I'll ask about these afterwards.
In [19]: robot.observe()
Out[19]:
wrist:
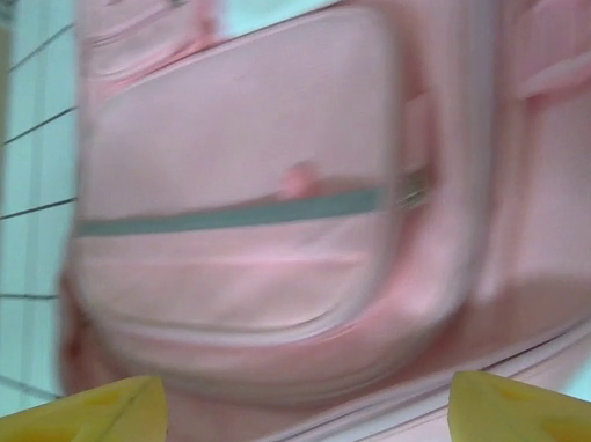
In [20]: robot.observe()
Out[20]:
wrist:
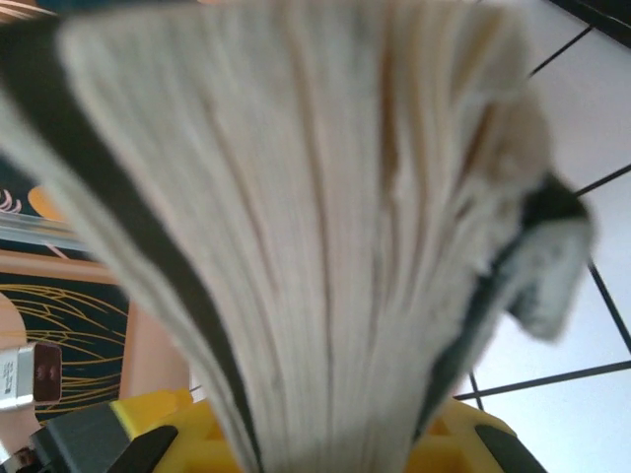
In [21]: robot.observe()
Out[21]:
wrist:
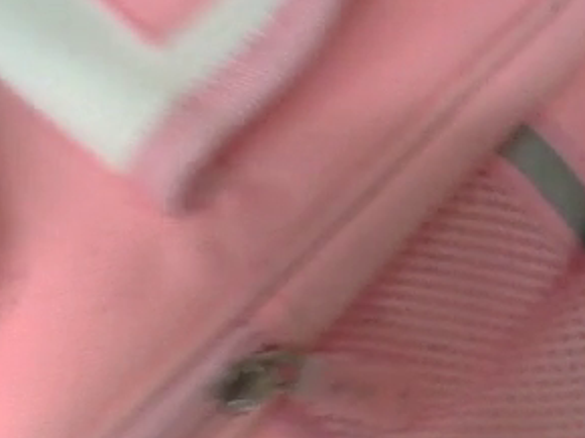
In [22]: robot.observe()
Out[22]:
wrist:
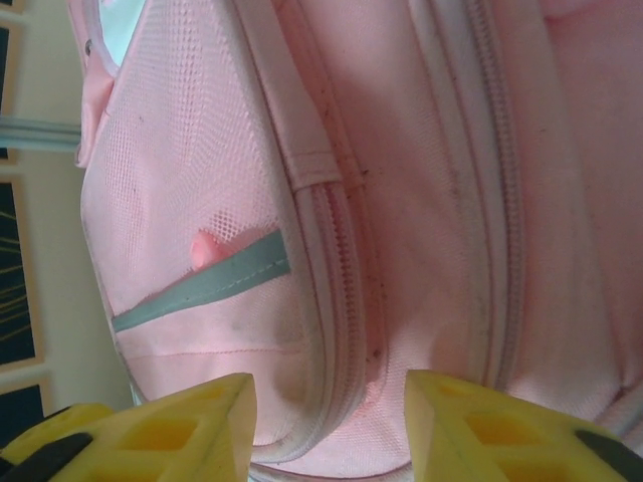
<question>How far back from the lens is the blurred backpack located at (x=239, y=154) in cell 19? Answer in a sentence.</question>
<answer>The blurred backpack located at (x=239, y=154) in cell 19 has a depth from the camera of 24.2 centimeters.</answer>
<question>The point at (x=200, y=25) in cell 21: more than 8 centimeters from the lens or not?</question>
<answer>yep</answer>
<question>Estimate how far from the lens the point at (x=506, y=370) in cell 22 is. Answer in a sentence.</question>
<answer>Relative to the camera, the point at (x=506, y=370) in cell 22 sits at a depth of 9.3 centimeters.</answer>
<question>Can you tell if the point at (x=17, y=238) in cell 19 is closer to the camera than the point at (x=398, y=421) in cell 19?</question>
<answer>nope</answer>
